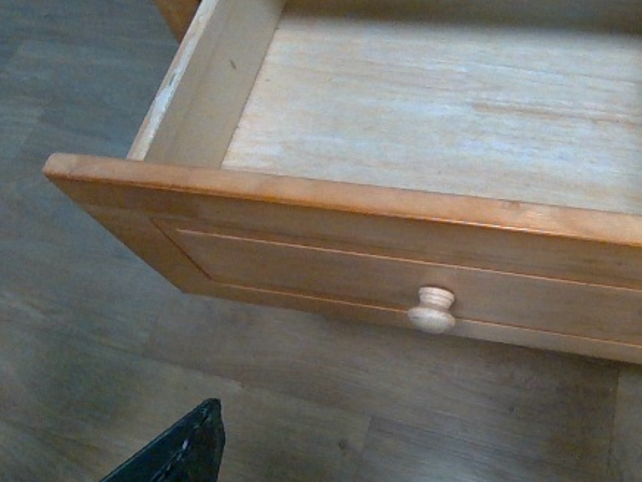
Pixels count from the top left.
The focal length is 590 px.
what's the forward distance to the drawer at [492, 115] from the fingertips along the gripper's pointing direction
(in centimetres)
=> Something like 31.1 centimetres.
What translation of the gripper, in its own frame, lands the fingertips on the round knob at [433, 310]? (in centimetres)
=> It's 0.6 centimetres to the right, 8.8 centimetres down and 17.0 centimetres forward in the gripper's frame.
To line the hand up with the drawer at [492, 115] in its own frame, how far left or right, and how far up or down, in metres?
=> The alignment correction needed for the drawer at [492, 115] in the gripper's own frame is 0.049 metres to the right and 0.027 metres down.
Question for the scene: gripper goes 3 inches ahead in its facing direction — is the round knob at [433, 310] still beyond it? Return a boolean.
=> true
